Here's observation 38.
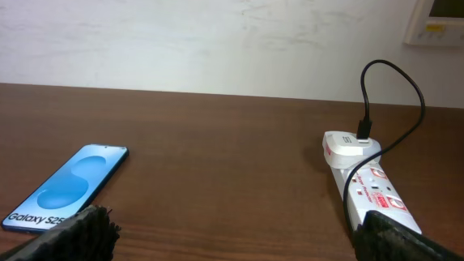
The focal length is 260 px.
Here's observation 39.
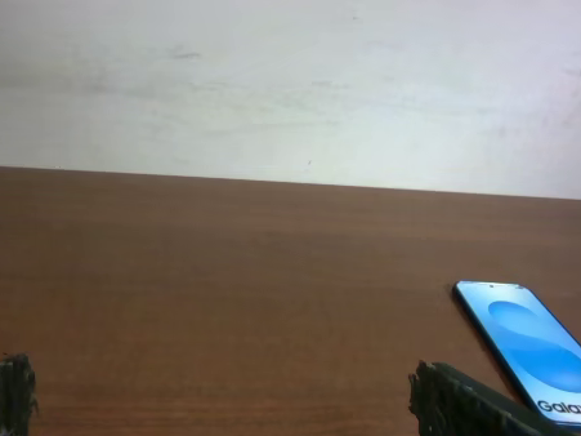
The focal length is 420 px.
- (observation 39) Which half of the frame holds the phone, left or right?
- right
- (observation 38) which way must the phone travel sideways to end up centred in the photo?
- right
